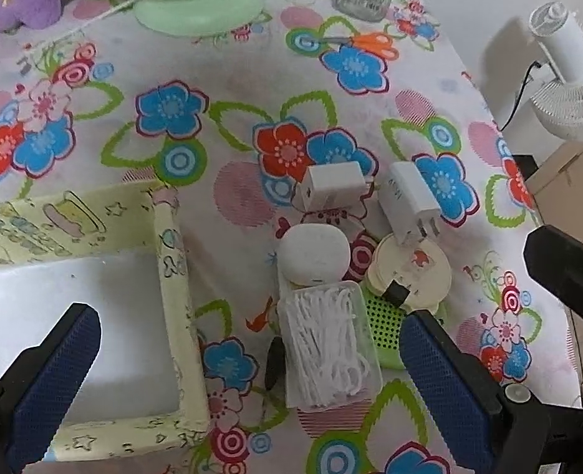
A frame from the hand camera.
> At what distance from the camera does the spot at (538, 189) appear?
Maybe 128.2 centimetres.
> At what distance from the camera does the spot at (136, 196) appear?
Maybe 22.4 centimetres.
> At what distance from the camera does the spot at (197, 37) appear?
Maybe 40.0 centimetres.
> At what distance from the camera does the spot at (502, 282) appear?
Maybe 33.9 centimetres.
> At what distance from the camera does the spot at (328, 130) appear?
Maybe 37.2 centimetres.
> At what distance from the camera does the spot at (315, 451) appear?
Maybe 25.9 centimetres.
